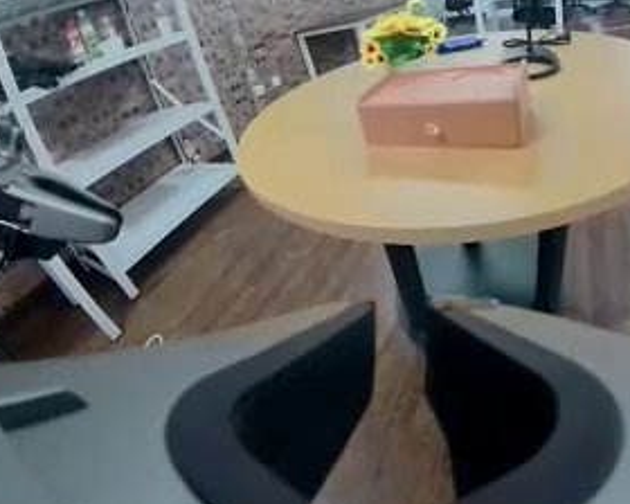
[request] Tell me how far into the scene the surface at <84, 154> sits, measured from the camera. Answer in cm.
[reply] 169.0 cm
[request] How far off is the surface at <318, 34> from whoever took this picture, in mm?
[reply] 2714 mm
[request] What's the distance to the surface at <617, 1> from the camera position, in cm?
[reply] 231.4 cm
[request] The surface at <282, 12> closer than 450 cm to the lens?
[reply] yes
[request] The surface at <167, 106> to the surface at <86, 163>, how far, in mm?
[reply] 707 mm
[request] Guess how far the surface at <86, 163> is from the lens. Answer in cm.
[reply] 154.4 cm
